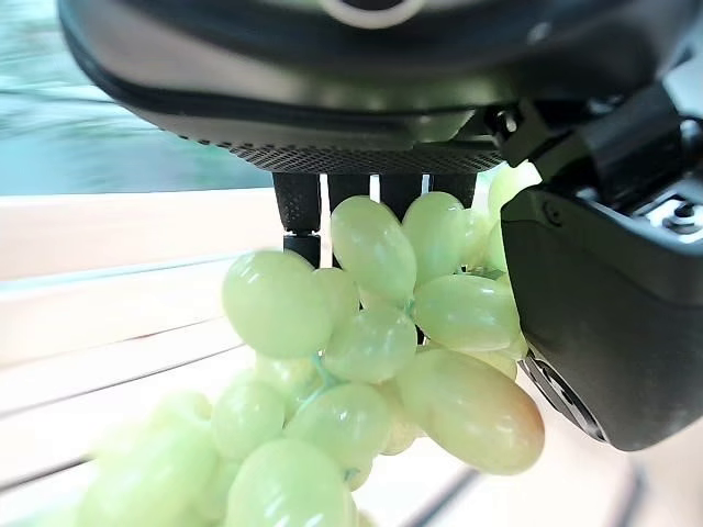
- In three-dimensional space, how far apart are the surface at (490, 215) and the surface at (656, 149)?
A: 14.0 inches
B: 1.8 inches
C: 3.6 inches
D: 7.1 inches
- B
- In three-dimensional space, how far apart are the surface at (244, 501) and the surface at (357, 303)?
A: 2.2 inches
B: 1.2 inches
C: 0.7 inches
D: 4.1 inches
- A
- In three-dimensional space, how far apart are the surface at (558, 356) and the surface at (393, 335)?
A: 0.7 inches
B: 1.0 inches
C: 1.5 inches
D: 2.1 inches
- C
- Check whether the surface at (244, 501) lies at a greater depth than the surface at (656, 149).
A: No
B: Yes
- B
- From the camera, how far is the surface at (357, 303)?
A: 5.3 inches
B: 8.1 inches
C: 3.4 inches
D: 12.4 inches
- C
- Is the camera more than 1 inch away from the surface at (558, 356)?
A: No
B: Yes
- B
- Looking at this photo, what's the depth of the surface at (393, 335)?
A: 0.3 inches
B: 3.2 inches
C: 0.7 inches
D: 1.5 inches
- B
